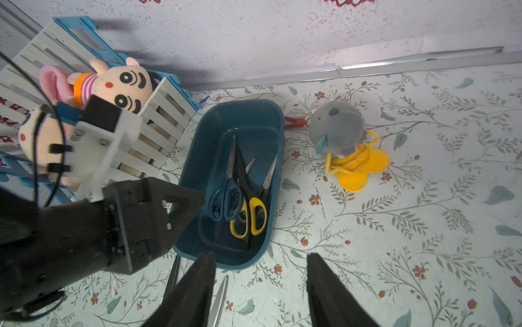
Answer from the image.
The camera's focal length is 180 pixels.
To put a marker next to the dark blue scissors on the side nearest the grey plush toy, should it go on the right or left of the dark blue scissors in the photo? Right.
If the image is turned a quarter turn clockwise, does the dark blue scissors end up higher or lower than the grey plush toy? Higher.
